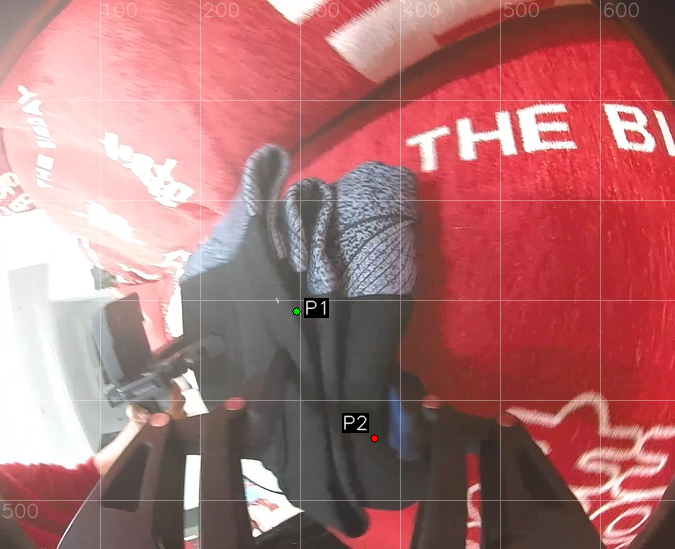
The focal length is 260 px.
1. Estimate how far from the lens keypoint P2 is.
9.5 cm
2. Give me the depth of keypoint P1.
10.0 cm
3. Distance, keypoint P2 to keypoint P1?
6.4 cm
